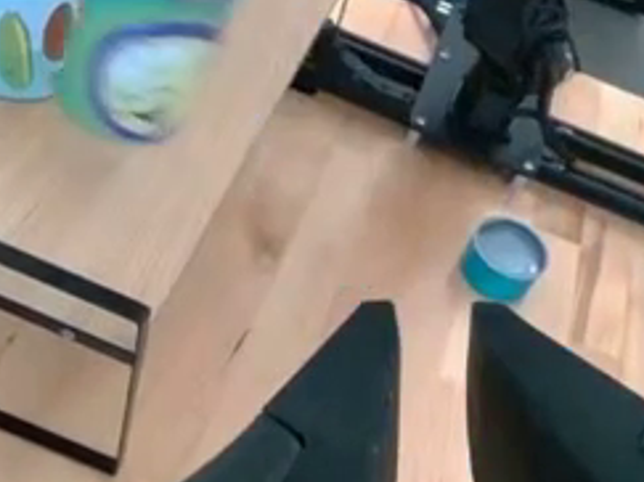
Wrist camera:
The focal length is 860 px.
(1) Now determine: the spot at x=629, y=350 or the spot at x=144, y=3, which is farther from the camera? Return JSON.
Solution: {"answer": "spot at x=629, y=350"}
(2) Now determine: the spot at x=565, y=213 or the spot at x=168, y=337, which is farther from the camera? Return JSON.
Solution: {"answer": "spot at x=565, y=213"}
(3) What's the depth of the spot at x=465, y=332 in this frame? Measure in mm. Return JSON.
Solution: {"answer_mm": 672}
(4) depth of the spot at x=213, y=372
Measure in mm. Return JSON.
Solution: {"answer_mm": 596}
